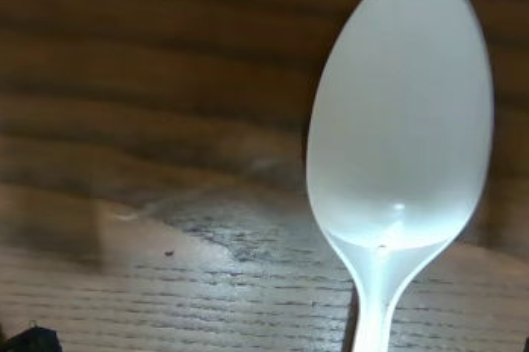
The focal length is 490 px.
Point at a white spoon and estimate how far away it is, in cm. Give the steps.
Location: (399, 140)
Edges: (310, 197), (465, 223)
Span in the image = sqrt((465 - 310)^2 + (223 - 197)^2) = 157 px
Real span ≈ 3.4 cm
Depth = focal length * real span / span in the image = 490 * 3.4 / 157 = 10.6 cm
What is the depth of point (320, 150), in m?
0.104
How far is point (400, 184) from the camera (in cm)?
10.5
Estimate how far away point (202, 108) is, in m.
0.101
